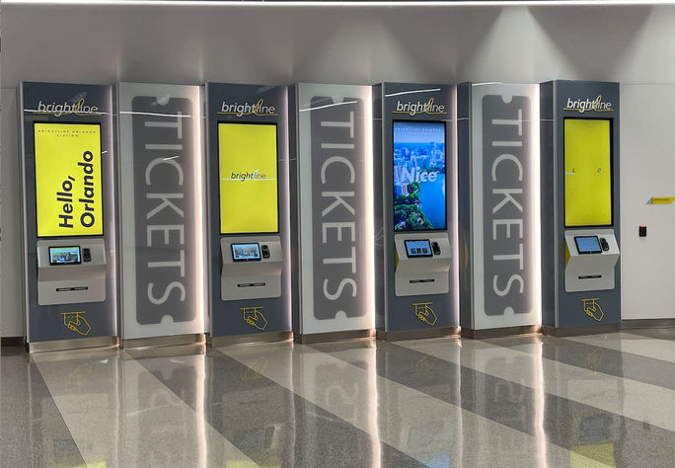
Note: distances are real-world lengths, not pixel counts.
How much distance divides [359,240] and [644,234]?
364 cm

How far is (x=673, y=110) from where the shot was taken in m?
9.55

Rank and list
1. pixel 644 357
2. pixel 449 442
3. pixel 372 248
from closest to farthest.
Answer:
pixel 449 442, pixel 644 357, pixel 372 248

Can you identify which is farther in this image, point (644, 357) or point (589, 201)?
point (589, 201)

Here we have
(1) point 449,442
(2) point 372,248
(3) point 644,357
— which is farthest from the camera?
(2) point 372,248

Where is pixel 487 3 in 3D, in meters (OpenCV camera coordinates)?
(1.87, -2.86, 9.65)

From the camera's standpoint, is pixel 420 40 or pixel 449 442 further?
pixel 420 40

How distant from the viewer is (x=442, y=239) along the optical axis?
29.3ft

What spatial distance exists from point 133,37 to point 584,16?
5.50 metres

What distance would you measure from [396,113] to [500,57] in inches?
76.9

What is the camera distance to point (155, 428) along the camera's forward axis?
5.07m

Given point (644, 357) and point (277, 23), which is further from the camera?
point (277, 23)

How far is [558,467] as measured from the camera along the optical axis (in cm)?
405

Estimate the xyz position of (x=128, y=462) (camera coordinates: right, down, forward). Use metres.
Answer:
(-1.15, 1.26, 4.28)

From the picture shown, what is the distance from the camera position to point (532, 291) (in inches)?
363

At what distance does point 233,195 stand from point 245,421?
3671 mm

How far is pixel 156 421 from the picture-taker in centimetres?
526

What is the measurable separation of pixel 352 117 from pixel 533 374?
3.60 m

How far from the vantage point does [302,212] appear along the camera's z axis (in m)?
8.56

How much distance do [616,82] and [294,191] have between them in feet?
13.5

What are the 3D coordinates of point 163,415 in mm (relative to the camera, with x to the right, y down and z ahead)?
(-1220, 1268, 5434)

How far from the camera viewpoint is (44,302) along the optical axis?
8078 mm

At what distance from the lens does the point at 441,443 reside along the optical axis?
4566 millimetres
